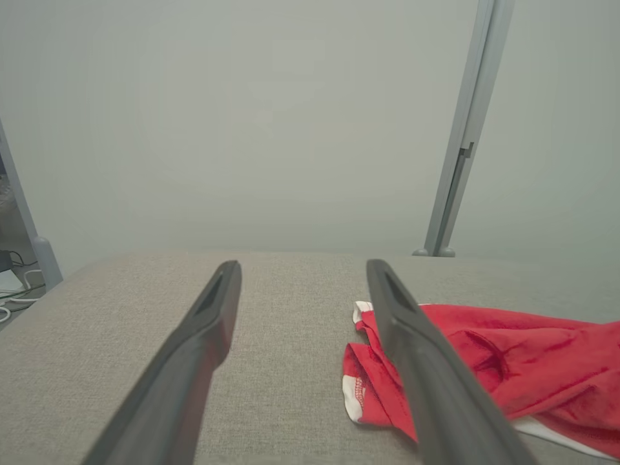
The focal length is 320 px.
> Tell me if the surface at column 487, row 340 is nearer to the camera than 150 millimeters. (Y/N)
N
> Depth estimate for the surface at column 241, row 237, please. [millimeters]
782 millimeters
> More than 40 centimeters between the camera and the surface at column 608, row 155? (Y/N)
Y
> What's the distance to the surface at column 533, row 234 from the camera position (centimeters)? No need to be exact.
79 centimeters
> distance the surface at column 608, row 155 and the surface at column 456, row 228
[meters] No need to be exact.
0.37 meters
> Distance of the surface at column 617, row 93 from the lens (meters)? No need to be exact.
0.65 meters
